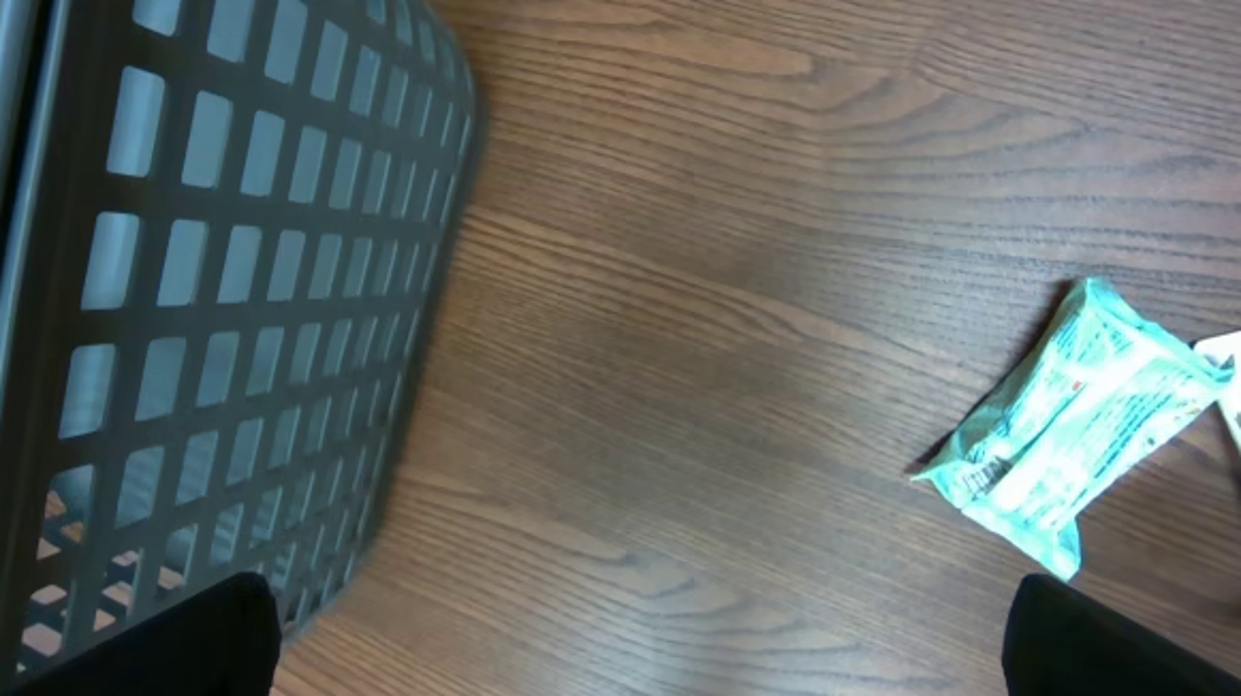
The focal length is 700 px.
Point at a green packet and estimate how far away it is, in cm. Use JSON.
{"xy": [1111, 385], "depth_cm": 31.0}
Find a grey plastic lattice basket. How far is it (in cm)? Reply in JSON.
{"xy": [248, 129], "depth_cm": 20.7}
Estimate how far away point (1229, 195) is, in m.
0.315
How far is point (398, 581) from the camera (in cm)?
44.4
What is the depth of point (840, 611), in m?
0.377
